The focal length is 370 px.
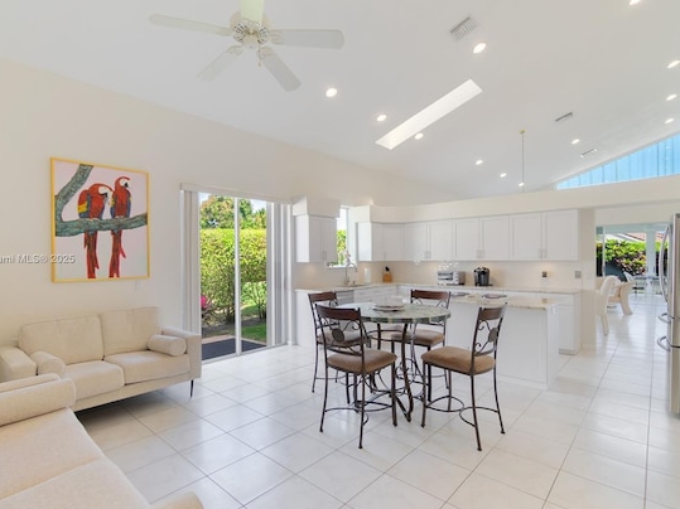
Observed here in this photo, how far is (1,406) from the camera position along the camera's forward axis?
6.53 feet

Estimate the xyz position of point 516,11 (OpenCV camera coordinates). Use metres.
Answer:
(1.81, -2.51, 3.99)

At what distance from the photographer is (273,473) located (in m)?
2.39

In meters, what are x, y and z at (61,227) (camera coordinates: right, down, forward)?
(-2.80, -0.27, 3.53)

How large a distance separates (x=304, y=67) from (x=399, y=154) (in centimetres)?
338

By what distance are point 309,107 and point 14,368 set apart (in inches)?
164

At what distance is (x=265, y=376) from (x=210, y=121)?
3333mm

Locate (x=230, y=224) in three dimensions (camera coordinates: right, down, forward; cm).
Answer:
(-163, -43, 533)

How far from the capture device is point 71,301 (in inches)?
141

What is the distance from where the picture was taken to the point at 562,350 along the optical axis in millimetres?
5537

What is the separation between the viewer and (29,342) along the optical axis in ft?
9.98

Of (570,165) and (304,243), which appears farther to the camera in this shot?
(570,165)

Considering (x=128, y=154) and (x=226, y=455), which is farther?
(x=128, y=154)

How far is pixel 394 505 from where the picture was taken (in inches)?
82.7

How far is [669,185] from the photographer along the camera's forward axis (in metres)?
5.27

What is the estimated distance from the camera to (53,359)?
276 centimetres

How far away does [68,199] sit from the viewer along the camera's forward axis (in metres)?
3.57

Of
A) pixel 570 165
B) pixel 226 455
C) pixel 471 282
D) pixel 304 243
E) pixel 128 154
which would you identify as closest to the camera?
pixel 226 455

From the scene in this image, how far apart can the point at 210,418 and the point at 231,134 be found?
11.9 ft

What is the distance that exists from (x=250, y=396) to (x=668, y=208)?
12.2 metres

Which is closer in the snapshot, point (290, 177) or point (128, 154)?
point (128, 154)

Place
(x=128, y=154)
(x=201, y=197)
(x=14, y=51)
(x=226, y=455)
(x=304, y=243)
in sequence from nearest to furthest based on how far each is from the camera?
(x=226, y=455) < (x=14, y=51) < (x=128, y=154) < (x=201, y=197) < (x=304, y=243)

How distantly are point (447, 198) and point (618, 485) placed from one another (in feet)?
28.4
